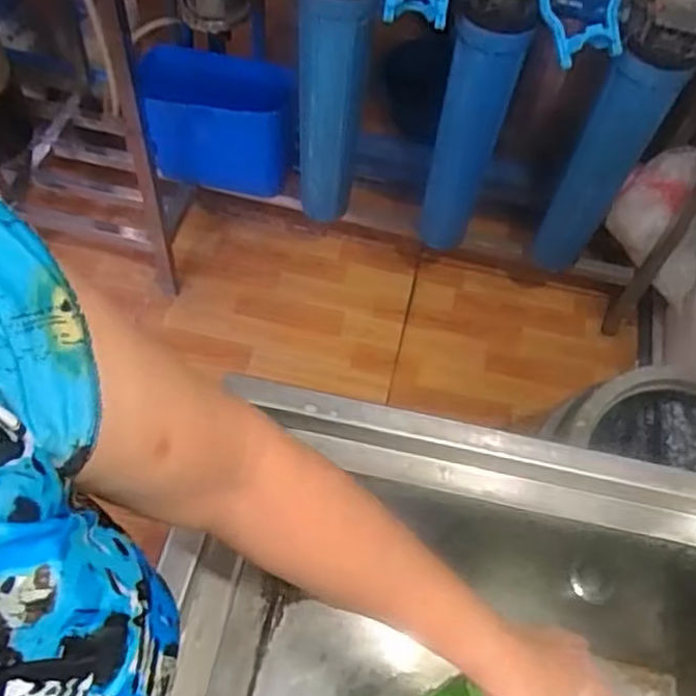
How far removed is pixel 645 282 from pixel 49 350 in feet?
5.417

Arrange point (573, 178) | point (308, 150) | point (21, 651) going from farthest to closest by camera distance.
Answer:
point (308, 150) → point (573, 178) → point (21, 651)

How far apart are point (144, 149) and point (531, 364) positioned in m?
1.011

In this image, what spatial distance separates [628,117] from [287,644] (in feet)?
3.163

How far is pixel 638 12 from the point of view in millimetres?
1089

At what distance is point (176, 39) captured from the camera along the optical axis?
1777mm

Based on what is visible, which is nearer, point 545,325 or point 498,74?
point 498,74

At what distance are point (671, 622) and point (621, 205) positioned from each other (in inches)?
41.37

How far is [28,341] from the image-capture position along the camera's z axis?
24.7cm

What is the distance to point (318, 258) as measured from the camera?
1908mm

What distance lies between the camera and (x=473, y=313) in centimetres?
186.1

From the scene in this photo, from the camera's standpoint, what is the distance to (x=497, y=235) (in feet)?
5.923

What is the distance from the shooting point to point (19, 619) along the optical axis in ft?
0.784

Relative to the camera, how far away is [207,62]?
163.4cm

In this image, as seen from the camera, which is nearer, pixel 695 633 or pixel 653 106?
pixel 695 633

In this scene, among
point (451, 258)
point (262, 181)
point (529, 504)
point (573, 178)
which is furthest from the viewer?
point (451, 258)

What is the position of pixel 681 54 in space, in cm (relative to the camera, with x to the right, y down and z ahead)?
(50.5, -44.4, 109.7)

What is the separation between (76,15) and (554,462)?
1.789m

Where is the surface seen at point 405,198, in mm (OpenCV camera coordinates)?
(153, -393, 1920)

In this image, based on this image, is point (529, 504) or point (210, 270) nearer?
point (529, 504)

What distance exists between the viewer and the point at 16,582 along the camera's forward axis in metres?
0.240

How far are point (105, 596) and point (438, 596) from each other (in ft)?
0.695

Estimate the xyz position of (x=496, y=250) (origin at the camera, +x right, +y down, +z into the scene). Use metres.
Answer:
(0.370, -0.242, 1.808)
